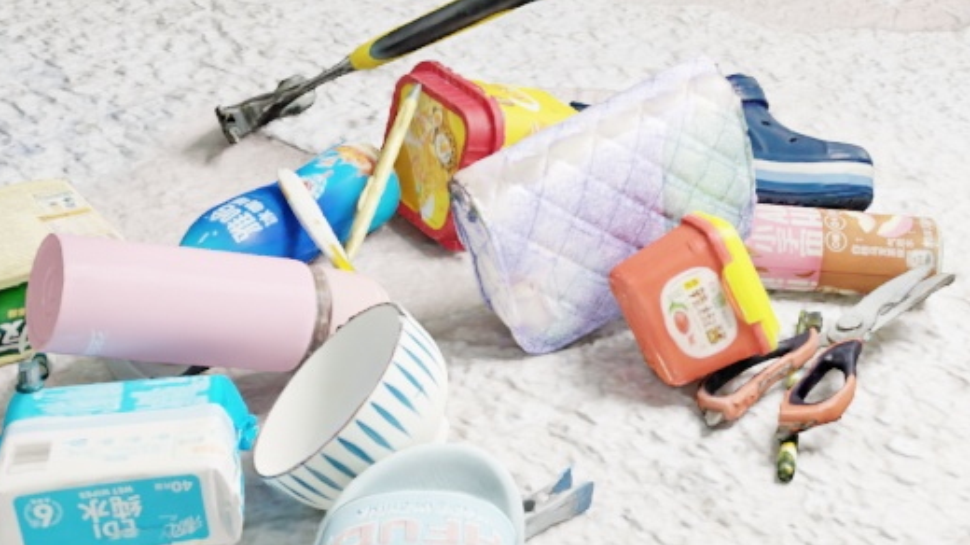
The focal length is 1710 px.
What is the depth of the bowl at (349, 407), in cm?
92.5
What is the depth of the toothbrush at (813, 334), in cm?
106.1
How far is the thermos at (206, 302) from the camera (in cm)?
97.1
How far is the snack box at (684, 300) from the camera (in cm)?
105.5
